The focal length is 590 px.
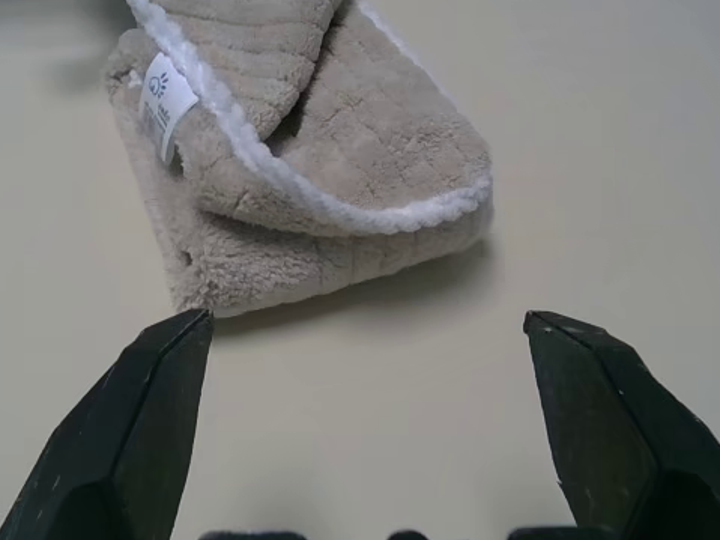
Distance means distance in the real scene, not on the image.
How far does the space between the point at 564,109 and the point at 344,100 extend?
15.8 centimetres

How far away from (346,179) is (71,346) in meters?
0.115

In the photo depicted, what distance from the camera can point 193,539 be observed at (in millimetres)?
162

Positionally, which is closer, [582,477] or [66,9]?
[582,477]

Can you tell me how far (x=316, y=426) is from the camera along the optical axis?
192 millimetres

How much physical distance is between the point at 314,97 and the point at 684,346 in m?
0.184

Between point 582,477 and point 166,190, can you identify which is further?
point 166,190

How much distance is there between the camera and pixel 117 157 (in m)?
0.245

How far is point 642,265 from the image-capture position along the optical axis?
10.94 inches

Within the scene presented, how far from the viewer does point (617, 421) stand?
0.291 feet

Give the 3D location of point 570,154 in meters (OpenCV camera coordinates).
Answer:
(0.109, -0.060, 0.319)

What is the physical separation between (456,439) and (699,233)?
0.601 ft

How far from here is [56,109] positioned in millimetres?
254

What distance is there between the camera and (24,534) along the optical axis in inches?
2.54

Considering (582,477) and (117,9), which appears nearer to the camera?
(582,477)

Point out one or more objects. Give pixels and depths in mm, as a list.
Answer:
- towel (314, 146): 235 mm

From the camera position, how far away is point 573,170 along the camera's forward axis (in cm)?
31.1

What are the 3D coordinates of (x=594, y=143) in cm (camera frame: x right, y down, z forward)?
(12.5, -6.8, 33.0)
